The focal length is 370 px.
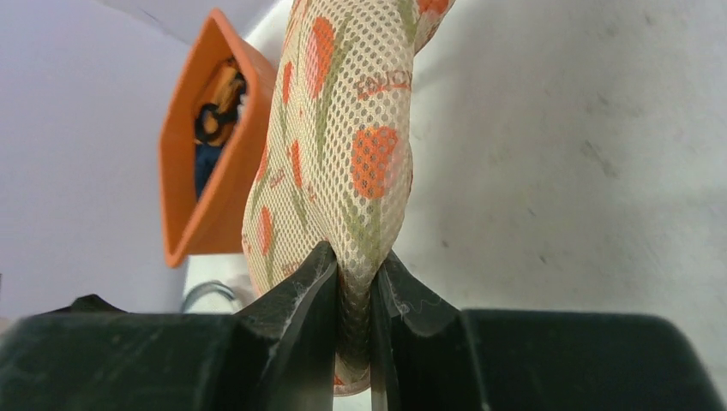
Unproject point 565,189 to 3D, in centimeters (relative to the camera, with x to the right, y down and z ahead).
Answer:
(13.0, -1.0, 23.5)

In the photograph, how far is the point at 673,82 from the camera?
204 millimetres

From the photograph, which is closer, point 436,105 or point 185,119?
point 436,105

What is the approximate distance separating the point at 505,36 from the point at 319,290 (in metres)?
0.285

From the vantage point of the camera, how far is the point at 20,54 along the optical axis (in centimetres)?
65.6

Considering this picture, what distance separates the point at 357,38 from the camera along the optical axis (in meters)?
0.126

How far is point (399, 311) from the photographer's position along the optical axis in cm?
7.9

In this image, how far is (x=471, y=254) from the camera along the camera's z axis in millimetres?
274

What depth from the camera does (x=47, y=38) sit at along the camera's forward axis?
2.256 feet

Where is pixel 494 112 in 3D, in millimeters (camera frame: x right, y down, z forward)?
(103, -72, 287)

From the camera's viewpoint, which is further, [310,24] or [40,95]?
[40,95]

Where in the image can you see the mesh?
(347, 171)

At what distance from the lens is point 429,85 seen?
1.134 ft

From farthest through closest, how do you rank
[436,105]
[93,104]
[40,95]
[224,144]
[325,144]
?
[93,104] → [40,95] → [224,144] → [436,105] → [325,144]

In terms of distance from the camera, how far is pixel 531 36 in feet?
0.909

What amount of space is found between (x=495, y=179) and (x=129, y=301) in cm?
71.8

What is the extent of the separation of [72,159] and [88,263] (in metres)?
0.194

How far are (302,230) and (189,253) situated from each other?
34.7 centimetres
